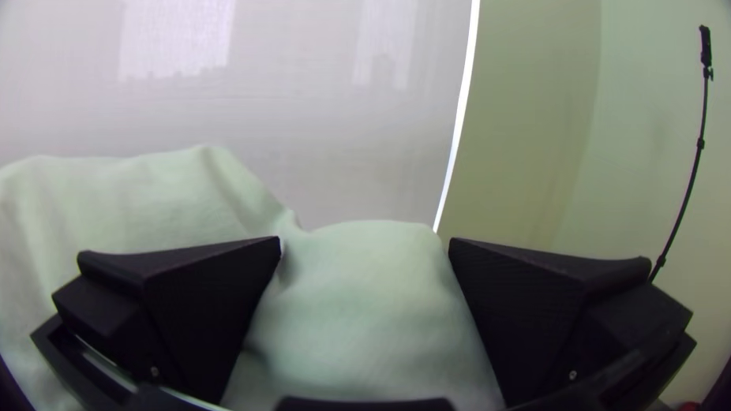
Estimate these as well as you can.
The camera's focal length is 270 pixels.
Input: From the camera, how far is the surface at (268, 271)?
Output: About 0.093 meters
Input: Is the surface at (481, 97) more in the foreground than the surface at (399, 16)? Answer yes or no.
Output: No
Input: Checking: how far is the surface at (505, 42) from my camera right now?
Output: About 0.513 meters
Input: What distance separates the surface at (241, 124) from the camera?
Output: About 0.375 meters
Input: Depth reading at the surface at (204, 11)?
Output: About 0.264 meters
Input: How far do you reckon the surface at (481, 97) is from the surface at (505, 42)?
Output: About 0.168 meters
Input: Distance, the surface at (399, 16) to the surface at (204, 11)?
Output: About 0.333 meters
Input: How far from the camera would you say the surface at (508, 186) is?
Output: About 0.756 meters
